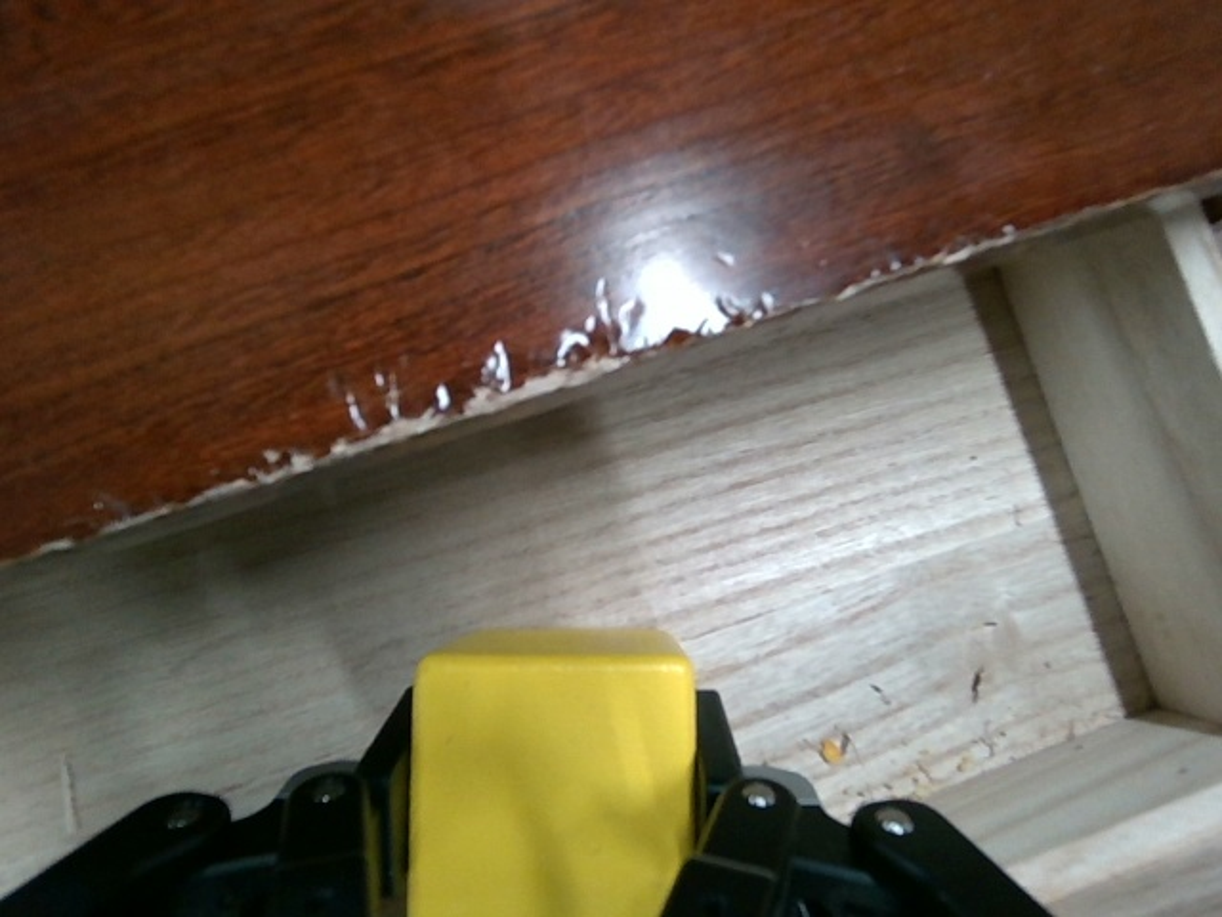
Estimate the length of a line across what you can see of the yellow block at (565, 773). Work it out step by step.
Real size ≈ 4.9 cm
Edges: (411, 773), (692, 773)
Apparent size = 692 − 411 = 281 px
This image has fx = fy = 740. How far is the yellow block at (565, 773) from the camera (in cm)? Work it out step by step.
Depth = focal length × real size / apparent size = 740 × 4.9 / 281 = 12.9 cm
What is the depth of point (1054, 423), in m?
0.196
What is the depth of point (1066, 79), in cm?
11.1
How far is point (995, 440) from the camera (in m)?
0.195
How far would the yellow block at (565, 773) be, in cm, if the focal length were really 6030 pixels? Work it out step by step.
Depth = focal length × real size / apparent size = 6030 × 4.9 / 281 = 105.1 cm
